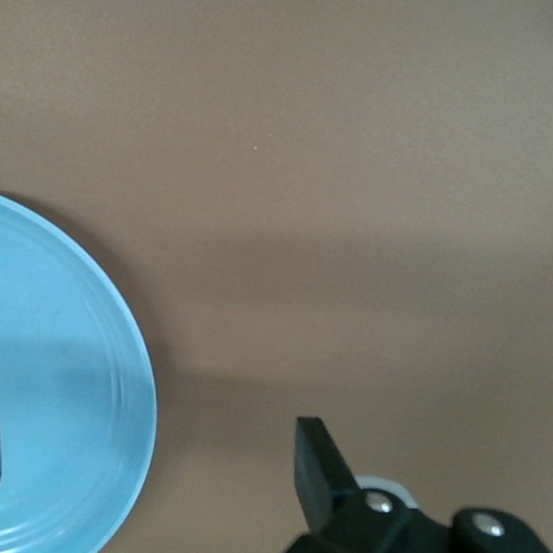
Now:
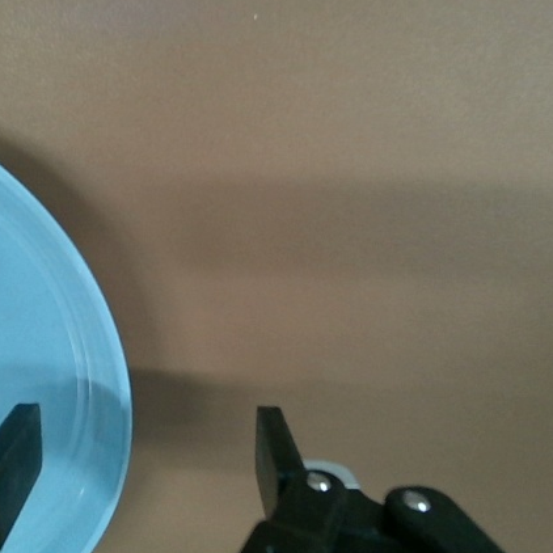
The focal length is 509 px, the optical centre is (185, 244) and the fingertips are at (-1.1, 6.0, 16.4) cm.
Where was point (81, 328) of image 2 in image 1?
[116, 335]
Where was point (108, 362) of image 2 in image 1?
[135, 360]
